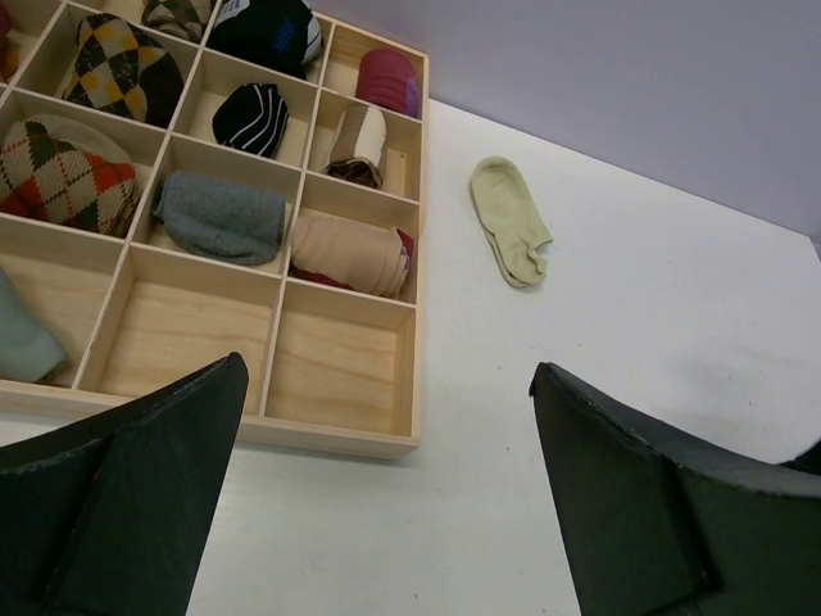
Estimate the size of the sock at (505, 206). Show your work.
Real size ≈ 15.0 cm
Opposite edges: (485, 159), (538, 281)
Size in the image = √((538 - 485)² + (281 - 159)²) = 133 px
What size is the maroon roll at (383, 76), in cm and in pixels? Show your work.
Real size ≈ 6.4 cm
Opposite edges: (360, 69), (417, 88)
Size in the image = √((417 - 360)² + (88 - 69)²) = 60 px
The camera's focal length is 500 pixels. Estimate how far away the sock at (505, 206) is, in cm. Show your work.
Depth = focal length · real size / size in the image = 500 · 15.0 / 133 = 56.4 cm
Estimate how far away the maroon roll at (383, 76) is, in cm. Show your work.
Depth = focal length · real size / size in the image = 500 · 6.4 / 60 = 53.3 cm
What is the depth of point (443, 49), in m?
0.562
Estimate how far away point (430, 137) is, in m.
0.581
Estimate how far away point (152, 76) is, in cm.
41.0
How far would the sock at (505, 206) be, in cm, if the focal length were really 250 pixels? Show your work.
Depth = focal length · real size / size in the image = 250 · 15.0 / 133 = 28.2 cm
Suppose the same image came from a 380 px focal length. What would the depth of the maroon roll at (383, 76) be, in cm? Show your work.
Depth = focal length · real size / size in the image = 380 · 6.4 / 60 = 40.5 cm
